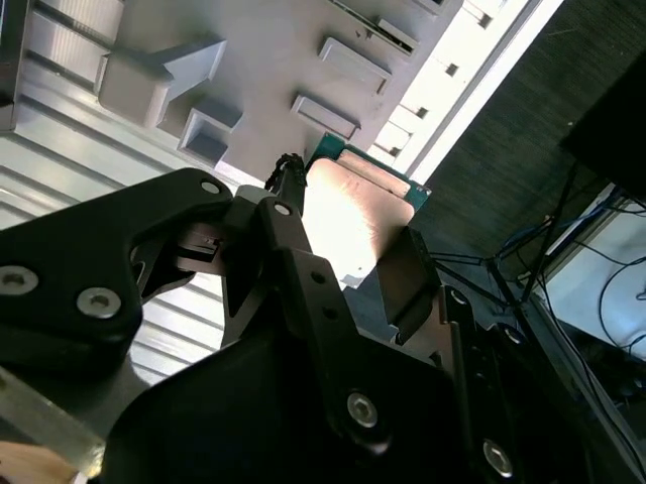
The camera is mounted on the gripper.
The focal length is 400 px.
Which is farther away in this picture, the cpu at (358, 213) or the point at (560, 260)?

the point at (560, 260)

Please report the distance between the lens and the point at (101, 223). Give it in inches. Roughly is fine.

3 inches

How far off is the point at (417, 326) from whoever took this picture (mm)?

124 millimeters

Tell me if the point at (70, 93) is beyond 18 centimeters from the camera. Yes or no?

yes

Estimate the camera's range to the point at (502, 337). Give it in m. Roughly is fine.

0.11 meters

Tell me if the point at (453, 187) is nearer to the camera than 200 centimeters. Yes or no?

yes

